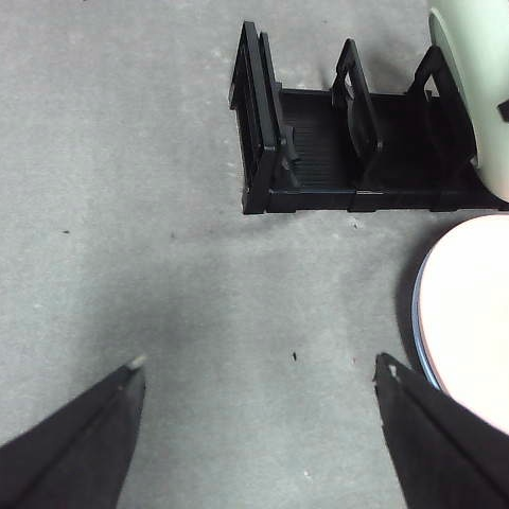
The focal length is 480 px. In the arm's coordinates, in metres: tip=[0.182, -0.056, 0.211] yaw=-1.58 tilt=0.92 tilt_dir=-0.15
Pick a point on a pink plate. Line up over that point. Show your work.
Pink plate: pixel (508, 319)
Spot straight below the gripper: (205, 472)
Gap right in the image ≈ 0.226 m
Gap up in the image ≈ 0.111 m
Image right, in the arm's axes = (cos(yaw), sin(yaw)) = (cos(-1.58), sin(-1.58)) = (-0.009, -1.000)
Image up, in the arm's axes = (-sin(yaw), cos(yaw)) = (1.000, -0.009)
Move = gap right × image right + gap up × image up = 0.226 × (-0.009, -1.000) + 0.111 × (1.000, -0.009) = (0.109, -0.227) m
Goal = tip + move = (0.182, -0.056) + (0.109, -0.227) = (0.291, -0.283) m
Length of the move = √(0.109² + (-0.227)²) = 0.252 m
Lined up already (within 0.02 m)? 0.252 ≥ 0.02, so no
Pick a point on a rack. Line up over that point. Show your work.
Rack: pixel (338, 148)
Spot straight below the gripper: (205, 472)
Gap right in the image ≈ 0.099 m
Gap up in the image ≈ 0.255 m
Image right, in the arm's axes = (cos(yaw), sin(yaw)) = (cos(-1.58), sin(-1.58)) = (-0.009, -1.000)
Image up, in the arm's axes = (-sin(yaw), cos(yaw)) = (1.000, -0.009)
Move = gap right × image right + gap up × image up = 0.099 × (-0.009, -1.000) + 0.255 × (1.000, -0.009) = (0.254, -0.101) m
Goal = tip + move = (0.182, -0.056) + (0.254, -0.101) = (0.436, -0.157) m
Length of the move = √(0.254² + (-0.101)²) = 0.273 m
Lined up already (within 0.02 m)? 0.273 ≥ 0.02, so no
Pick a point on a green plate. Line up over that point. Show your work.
Green plate: pixel (492, 95)
Spot straight below the gripper: (205, 472)
Gap right in the image ≈ 0.150 m
Gap up in the image ≈ 0.193 m
Image right, in the arm's axes = (cos(yaw), sin(yaw)) = (cos(-1.58), sin(-1.58)) = (-0.009, -1.000)
Image up, in the arm's axes = (-sin(yaw), cos(yaw)) = (1.000, -0.009)
Move = gap right × image right + gap up × image up = 0.150 × (-0.009, -1.000) + 0.193 × (1.000, -0.009) = (0.192, -0.152) m
Goal = tip + move = (0.182, -0.056) + (0.192, -0.152) = (0.374, -0.208) m
Length of the move = √(0.192² + (-0.152)²) = 0.245 m
Lined up already (within 0.02 m)? 0.245 ≥ 0.02, so no
